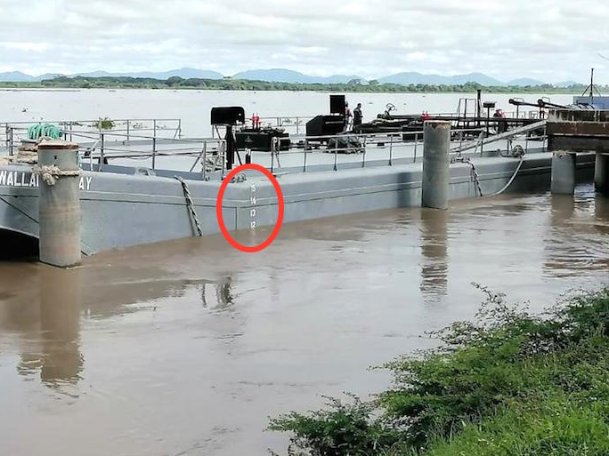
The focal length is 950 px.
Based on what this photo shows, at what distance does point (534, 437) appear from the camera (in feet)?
16.4

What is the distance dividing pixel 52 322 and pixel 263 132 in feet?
44.3

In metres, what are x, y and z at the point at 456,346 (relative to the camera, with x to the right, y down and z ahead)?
(1.55, 1.20, 9.69)

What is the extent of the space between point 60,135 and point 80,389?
30.2 feet

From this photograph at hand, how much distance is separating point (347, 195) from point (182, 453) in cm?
1414

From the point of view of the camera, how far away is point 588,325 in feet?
27.7

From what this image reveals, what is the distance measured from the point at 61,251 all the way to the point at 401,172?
10300 mm

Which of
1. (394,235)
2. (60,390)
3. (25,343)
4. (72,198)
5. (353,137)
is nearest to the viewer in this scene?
(60,390)

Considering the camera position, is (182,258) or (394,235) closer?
(182,258)

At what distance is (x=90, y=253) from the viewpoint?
48.9 feet

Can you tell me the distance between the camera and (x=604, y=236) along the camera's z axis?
18684mm

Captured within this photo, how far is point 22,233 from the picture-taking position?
1428cm

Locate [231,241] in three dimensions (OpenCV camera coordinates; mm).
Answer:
(-1296, 235, 16790)

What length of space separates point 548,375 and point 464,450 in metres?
1.94

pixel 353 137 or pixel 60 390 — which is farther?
pixel 353 137

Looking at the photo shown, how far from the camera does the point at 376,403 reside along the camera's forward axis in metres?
7.53

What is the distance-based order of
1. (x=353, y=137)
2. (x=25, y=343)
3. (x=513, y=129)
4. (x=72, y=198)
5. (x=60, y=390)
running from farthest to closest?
(x=513, y=129) → (x=353, y=137) → (x=72, y=198) → (x=25, y=343) → (x=60, y=390)

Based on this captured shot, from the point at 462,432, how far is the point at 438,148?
15734 mm

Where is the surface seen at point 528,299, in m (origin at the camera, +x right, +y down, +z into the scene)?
(2.97, 0.94, 12.61)

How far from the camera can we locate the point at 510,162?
2665 cm

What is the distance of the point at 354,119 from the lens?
31.9m

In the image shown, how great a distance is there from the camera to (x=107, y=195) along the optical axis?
15132 millimetres

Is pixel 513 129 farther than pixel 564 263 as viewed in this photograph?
Yes
